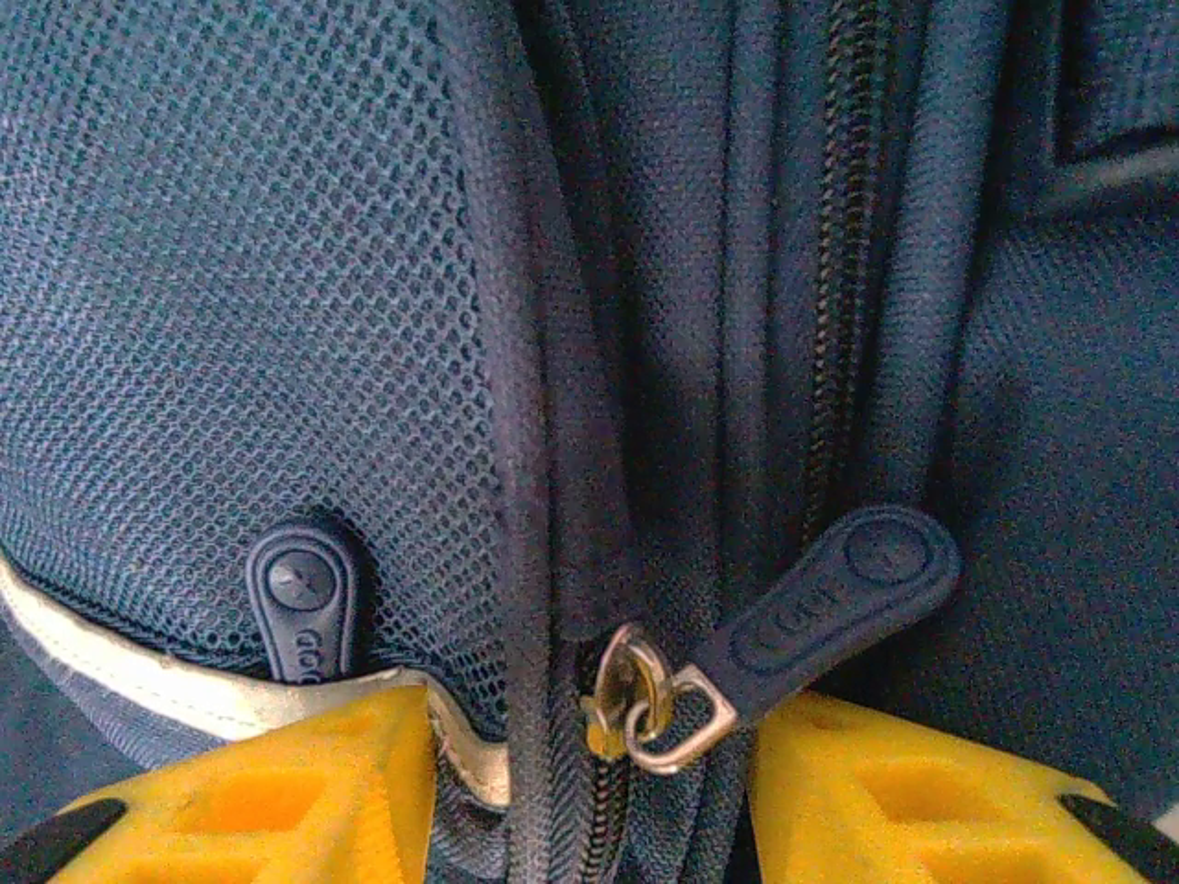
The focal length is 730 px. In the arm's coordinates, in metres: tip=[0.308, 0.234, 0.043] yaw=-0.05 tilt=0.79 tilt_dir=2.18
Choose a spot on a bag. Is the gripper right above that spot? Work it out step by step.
Bag: at (529, 314)
Where the gripper would land: (594, 723)
Offset right in the image ≈ 0.011 m, after correcting for the viewing angle (in raw pixels, the point is left of the landing spot)
Offset up in the image ≈ 0.044 m
Image right, in the arm's axes = (cos(yaw), sin(yaw)) = (cos(-0.05), sin(-0.05)) = (0.999, -0.050)
Image up, in the arm's axes = (-sin(yaw), cos(yaw)) = (0.050, 0.999)
Move = offset right × image right + offset up × image up = 0.011 × (0.999, -0.050) + 0.044 × (0.050, 0.999) = (0.013, 0.043) m
New position = tip + move = (0.308, 0.234) + (0.013, 0.043) = (0.321, 0.277) m
Length of the move = √(0.013² + 0.043²) = 0.045 m
Lined up (within 0.02 m)? 0.045 ≥ 0.02, so no
